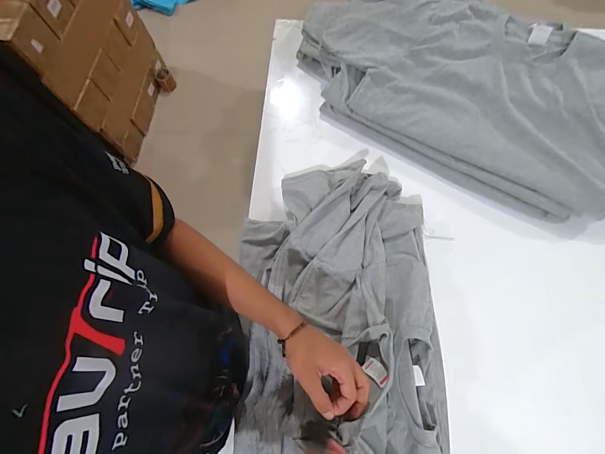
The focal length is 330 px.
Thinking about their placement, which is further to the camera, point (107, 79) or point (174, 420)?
point (107, 79)

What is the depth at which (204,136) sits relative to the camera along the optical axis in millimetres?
1699

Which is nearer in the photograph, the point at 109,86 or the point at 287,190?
the point at 287,190

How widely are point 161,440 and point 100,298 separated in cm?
16.0

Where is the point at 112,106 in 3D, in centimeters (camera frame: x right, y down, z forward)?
(-86.3, -55.0, 148.5)

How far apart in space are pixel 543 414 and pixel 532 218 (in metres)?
0.34

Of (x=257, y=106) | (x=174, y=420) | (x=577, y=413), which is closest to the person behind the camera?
(x=174, y=420)

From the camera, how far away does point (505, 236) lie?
0.62 meters

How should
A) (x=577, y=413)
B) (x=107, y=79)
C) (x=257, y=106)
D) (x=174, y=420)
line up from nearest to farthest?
(x=174, y=420), (x=577, y=413), (x=107, y=79), (x=257, y=106)

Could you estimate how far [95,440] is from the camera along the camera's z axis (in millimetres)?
245

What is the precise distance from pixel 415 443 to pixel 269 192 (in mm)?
487

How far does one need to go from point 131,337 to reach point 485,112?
691mm

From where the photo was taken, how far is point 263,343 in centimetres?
54.4

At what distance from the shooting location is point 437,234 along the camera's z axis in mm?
634

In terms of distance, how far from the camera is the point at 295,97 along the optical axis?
0.74 m

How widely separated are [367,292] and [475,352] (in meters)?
0.23

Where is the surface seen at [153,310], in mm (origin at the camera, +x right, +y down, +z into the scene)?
(-141, 79, 309)

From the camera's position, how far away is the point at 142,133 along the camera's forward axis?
1.73 metres

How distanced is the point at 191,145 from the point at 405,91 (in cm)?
132.7

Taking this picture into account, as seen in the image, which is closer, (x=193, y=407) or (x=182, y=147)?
(x=193, y=407)

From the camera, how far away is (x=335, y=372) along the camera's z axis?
42.5 centimetres

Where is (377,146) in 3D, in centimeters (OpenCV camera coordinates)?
(15.6, -16.8, 68.1)

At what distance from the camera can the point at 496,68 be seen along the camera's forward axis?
0.64 meters
